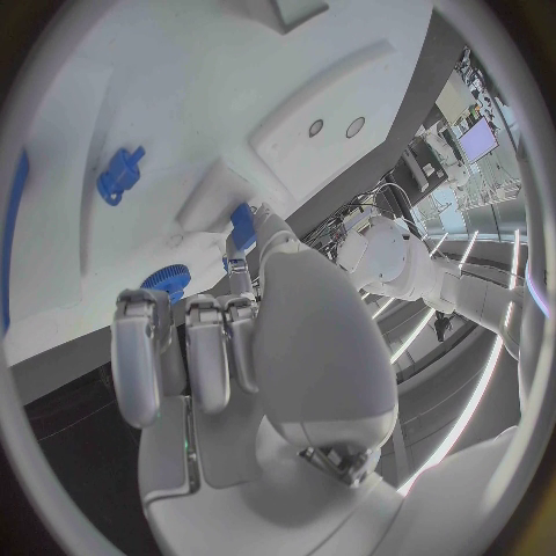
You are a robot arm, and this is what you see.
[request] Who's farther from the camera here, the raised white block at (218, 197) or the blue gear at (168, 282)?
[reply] My answer is the blue gear.
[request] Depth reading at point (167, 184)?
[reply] Somewhere near 2.8 in.
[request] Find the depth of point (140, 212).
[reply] Around 2.7 in.
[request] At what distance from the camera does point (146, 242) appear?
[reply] About 3.6 in.
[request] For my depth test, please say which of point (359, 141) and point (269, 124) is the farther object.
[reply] Point (359, 141) is deeper.
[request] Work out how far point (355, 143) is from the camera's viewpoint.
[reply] I'd say 4.9 in.
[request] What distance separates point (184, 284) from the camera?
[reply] Maybe 6.6 in.
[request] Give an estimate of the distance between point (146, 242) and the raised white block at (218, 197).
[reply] They're about 2.4 in apart.
